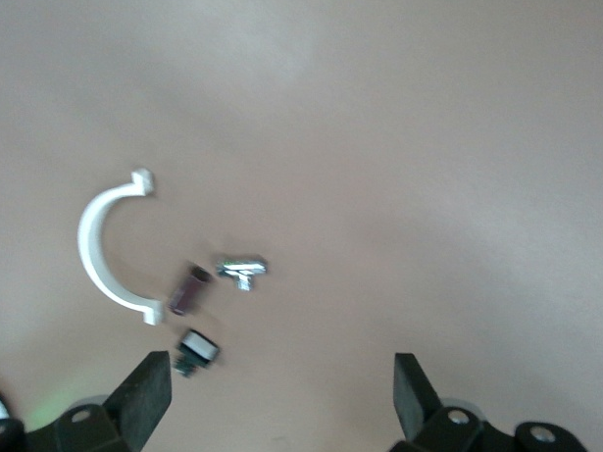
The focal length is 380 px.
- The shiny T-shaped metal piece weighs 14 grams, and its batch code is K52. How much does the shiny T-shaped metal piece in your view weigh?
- 14 grams
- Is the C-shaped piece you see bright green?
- No, the C-shaped piece is white.
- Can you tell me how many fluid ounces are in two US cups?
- 16 fluid ounces
- i need the depth for the metal fitting at 242,270
- 18.6 inches
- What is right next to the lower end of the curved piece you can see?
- A small dark brownish cylinder is next to its lower end.
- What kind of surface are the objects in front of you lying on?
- They are lying on a plain, smooth, pale beige-grey surface.
